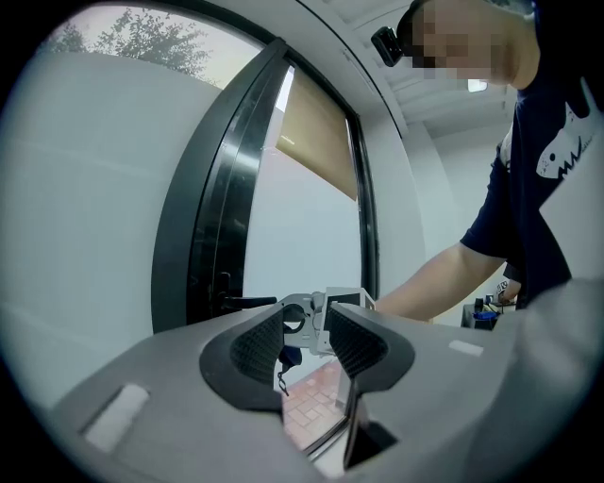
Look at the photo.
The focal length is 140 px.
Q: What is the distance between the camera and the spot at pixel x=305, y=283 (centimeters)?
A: about 47.2 centimeters
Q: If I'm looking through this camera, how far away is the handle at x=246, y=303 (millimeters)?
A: about 275 millimeters
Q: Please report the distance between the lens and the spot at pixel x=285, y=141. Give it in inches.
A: about 18.1 inches
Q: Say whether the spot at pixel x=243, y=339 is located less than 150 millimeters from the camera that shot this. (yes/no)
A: yes
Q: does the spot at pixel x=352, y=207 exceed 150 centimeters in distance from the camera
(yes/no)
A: no
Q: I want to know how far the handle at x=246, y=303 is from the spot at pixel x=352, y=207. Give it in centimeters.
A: about 72.8 centimeters
